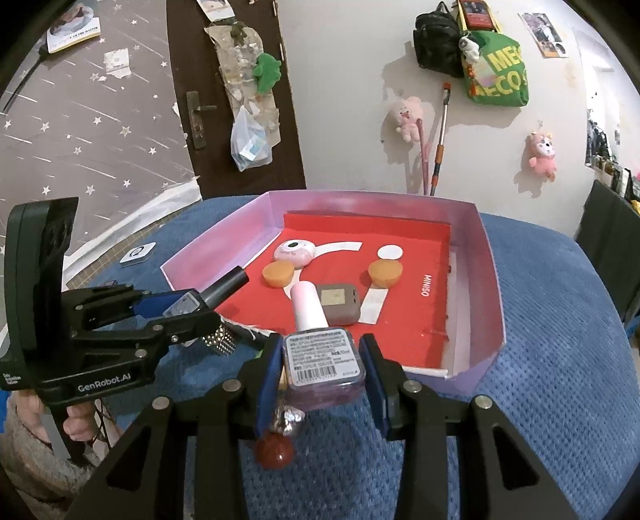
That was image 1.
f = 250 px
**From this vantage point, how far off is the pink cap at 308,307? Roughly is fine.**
0.14m

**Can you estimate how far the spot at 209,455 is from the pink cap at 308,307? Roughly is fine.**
0.10m

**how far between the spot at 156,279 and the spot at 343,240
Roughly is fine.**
0.32m

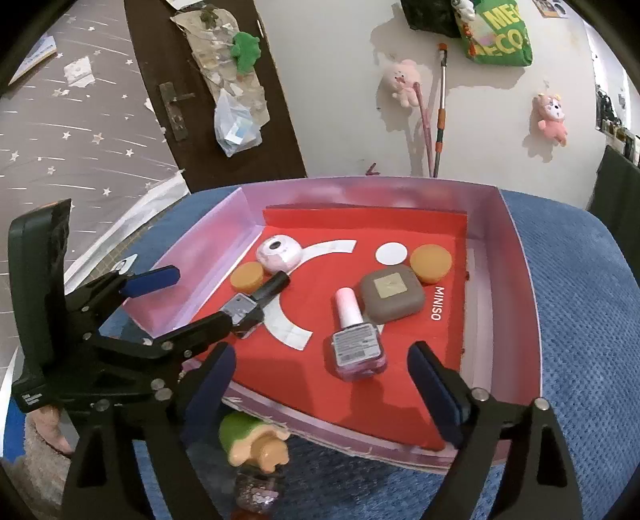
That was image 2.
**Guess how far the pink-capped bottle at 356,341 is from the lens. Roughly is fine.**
0.16m

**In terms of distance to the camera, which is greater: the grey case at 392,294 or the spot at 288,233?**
The spot at 288,233

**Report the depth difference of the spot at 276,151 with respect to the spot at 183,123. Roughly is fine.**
0.52m

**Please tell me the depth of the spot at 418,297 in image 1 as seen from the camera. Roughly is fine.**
0.24m

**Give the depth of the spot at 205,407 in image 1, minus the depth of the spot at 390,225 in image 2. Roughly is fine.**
-0.19m

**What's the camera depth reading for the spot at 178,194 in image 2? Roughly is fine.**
0.71m

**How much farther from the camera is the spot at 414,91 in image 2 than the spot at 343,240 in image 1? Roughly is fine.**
0.45m

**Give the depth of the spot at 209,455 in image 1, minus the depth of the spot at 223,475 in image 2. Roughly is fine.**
-0.08m

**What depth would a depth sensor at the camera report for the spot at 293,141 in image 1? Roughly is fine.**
1.35m

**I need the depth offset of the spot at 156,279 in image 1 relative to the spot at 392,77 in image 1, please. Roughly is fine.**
-0.56m

